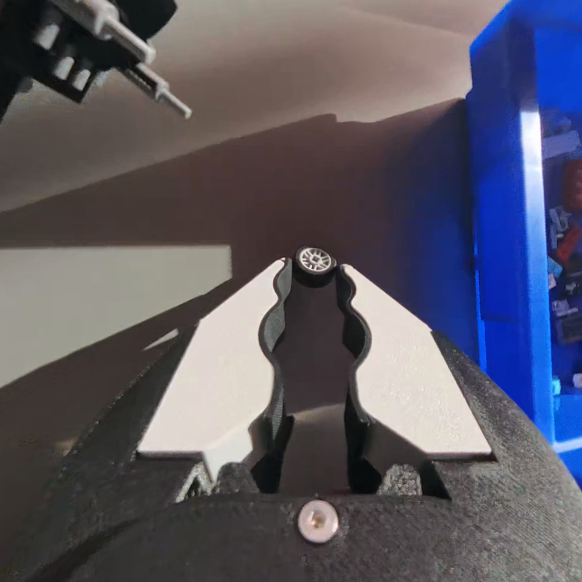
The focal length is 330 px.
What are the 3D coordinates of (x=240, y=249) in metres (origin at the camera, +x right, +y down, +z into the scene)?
(-0.023, -0.020, 0.164)

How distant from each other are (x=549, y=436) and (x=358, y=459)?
0.299 ft

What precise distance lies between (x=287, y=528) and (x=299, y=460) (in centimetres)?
13.1

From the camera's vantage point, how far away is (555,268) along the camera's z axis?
0.638ft

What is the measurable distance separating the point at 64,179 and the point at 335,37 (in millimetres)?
150

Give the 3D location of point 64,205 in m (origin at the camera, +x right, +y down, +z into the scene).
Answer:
(-0.095, -0.036, 0.150)

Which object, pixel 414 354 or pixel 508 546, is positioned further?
pixel 414 354

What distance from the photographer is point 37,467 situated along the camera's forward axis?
14.7 centimetres

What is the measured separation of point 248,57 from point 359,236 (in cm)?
10.3

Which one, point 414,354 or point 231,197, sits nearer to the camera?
point 414,354

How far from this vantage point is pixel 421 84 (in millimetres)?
185

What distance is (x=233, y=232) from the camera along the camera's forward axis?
0.164 metres

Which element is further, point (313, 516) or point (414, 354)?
point (414, 354)

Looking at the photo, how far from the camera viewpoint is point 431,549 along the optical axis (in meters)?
0.046

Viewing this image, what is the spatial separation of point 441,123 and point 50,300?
220 mm

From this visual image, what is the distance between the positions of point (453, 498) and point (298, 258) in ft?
0.367

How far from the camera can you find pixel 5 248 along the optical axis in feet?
0.477

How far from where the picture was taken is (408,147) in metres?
0.183

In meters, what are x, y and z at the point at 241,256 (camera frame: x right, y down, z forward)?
(-0.023, -0.017, 0.164)

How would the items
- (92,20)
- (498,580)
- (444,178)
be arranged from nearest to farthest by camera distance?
1. (498,580)
2. (92,20)
3. (444,178)

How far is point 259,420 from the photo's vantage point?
0.070m

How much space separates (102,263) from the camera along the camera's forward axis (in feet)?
0.500

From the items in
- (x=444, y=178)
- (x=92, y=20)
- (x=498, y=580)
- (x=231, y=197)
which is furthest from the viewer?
(x=444, y=178)
